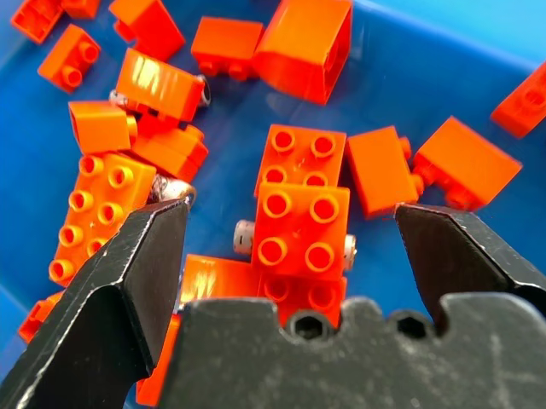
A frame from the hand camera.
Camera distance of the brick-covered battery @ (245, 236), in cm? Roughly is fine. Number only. 13
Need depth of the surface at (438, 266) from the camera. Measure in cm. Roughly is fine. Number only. 8
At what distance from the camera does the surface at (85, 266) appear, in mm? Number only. 64
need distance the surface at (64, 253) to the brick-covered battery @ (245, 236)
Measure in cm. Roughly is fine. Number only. 8
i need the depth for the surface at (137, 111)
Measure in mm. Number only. 150
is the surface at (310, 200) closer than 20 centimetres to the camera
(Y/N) Y
